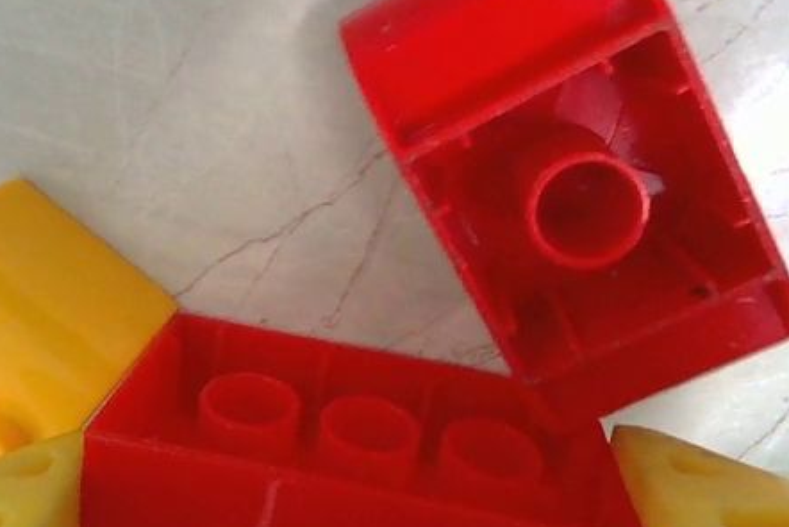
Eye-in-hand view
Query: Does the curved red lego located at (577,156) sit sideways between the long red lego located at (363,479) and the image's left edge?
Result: no
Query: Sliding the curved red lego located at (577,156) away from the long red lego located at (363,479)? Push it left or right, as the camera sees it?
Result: right
